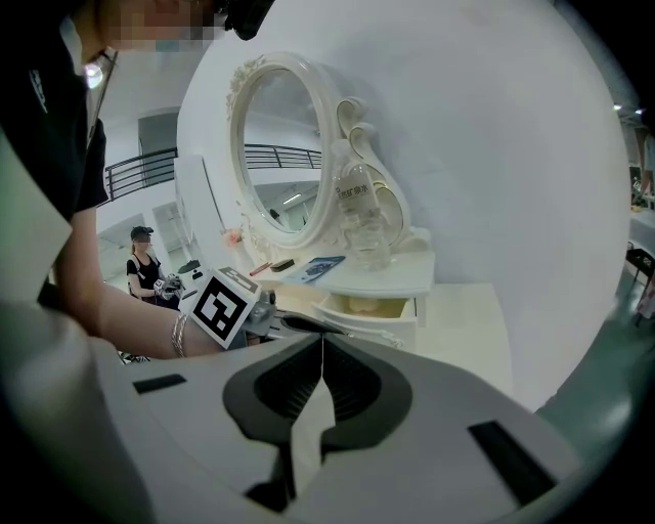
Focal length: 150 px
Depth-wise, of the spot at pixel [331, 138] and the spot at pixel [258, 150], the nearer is the spot at pixel [331, 138].
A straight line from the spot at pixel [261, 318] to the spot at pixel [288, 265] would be 13.3 inches long.
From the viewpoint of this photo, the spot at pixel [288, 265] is 19.8 inches away.
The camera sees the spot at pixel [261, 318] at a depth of 6.7 inches.
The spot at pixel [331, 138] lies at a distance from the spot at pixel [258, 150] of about 172.1 inches.
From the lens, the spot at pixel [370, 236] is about 9.9 inches away.
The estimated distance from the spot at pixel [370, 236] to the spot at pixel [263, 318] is 8.0 inches.
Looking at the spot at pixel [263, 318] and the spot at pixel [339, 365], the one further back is the spot at pixel [263, 318].
